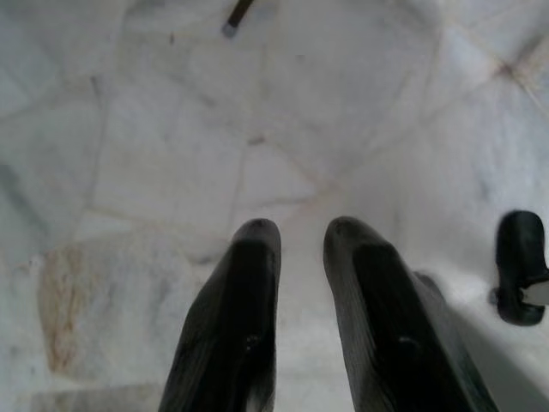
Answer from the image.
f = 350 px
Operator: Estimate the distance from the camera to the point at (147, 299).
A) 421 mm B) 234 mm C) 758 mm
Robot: C
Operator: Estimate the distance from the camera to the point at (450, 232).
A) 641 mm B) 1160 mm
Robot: A
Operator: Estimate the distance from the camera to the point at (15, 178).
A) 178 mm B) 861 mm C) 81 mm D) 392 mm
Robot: B
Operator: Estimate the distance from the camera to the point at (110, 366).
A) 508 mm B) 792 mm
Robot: B
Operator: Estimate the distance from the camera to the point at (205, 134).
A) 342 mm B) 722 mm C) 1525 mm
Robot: B
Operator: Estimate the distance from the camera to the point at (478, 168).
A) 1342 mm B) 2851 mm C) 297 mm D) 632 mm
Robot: D
